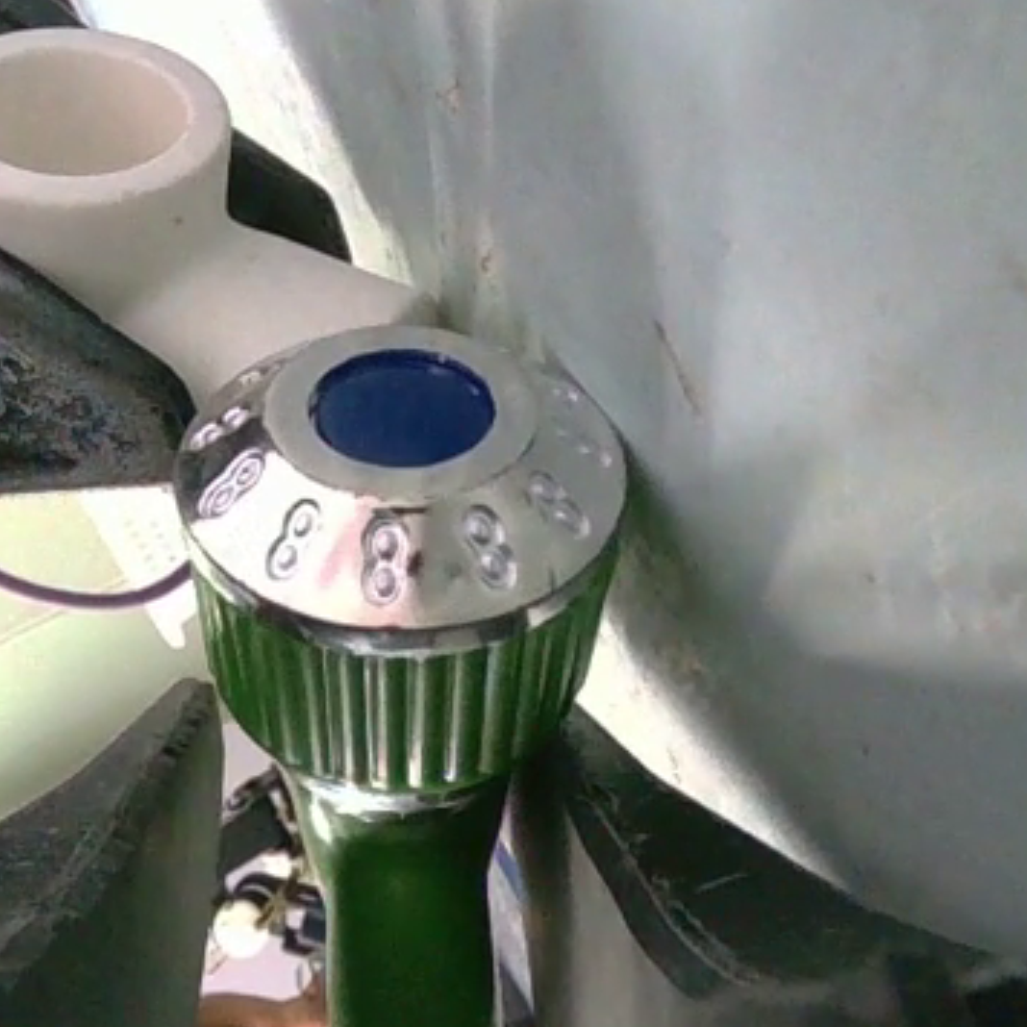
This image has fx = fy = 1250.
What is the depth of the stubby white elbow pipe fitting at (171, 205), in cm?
13.3
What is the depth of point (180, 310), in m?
0.130
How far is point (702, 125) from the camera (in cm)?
6.9
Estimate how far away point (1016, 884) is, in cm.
7.6
